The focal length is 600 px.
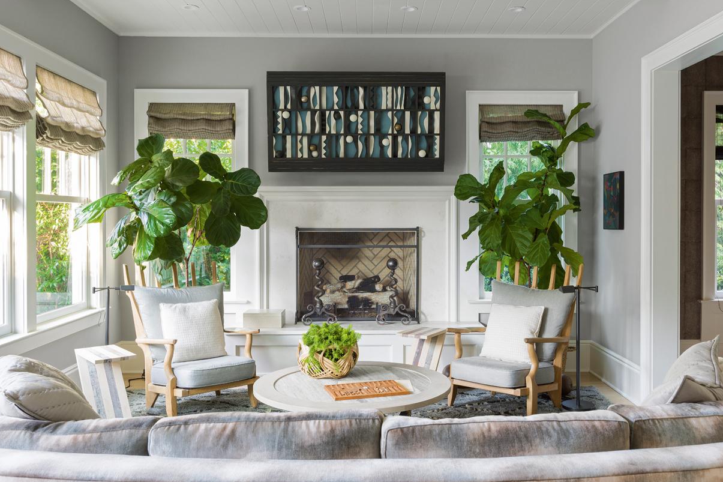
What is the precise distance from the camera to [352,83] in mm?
5032

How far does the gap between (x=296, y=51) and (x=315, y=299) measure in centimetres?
217

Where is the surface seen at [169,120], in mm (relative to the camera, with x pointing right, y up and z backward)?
(-1665, 1045, -5186)

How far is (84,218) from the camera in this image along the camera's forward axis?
13.2 feet

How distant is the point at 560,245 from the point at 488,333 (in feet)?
3.48

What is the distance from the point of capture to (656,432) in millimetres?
1654

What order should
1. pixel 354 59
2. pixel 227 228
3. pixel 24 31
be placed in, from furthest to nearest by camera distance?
pixel 354 59 → pixel 227 228 → pixel 24 31

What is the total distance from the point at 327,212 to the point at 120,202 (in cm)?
177

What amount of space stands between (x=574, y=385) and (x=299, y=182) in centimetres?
286

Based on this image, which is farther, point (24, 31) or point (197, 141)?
point (197, 141)

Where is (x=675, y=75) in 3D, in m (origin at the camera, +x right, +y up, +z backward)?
(2.15, 1.14, -4.14)

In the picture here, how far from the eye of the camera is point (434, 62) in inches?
207

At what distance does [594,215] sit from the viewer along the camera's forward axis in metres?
5.21

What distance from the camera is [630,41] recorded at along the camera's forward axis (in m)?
4.52

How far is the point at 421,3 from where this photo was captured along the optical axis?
14.7 feet

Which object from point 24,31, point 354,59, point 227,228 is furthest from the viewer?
point 354,59

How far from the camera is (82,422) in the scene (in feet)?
5.46

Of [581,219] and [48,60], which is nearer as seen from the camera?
[48,60]

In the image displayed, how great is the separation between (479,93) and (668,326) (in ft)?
7.99

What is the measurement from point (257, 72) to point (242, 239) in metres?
1.46

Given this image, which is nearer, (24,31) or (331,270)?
(24,31)

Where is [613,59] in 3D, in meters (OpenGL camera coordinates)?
(2.02, 1.46, -4.84)

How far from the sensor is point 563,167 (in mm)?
5331
